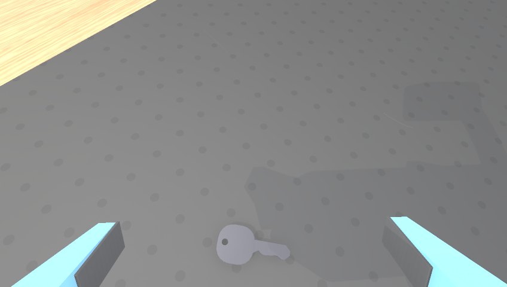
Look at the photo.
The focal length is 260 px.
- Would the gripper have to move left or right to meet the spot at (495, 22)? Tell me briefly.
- Should be right.
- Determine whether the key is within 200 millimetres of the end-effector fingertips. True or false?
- true
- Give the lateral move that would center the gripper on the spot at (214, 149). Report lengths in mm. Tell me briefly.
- About 28 millimetres to the left, I think.
